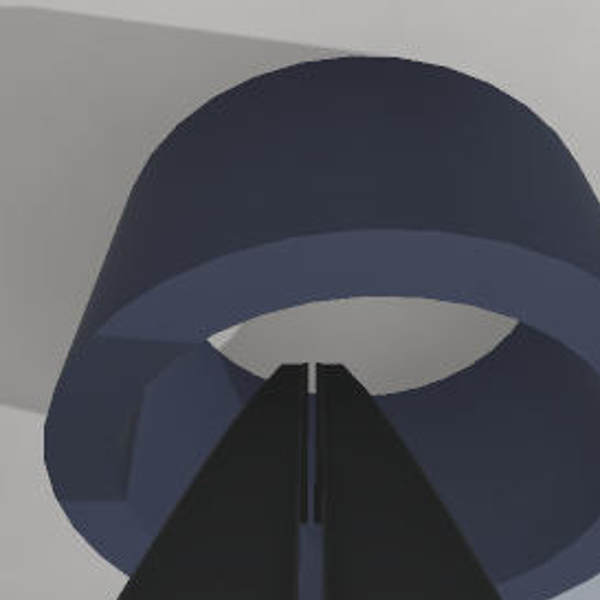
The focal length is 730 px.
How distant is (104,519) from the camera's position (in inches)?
4.84

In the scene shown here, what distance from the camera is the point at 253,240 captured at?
0.281ft

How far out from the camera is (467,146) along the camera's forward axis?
9.9cm

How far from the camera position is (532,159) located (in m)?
0.104

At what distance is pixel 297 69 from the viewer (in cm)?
11.7

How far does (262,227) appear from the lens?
3.42 inches

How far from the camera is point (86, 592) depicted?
9.41 inches

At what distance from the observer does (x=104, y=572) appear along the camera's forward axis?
0.758 ft

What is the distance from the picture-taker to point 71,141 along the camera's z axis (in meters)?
0.130
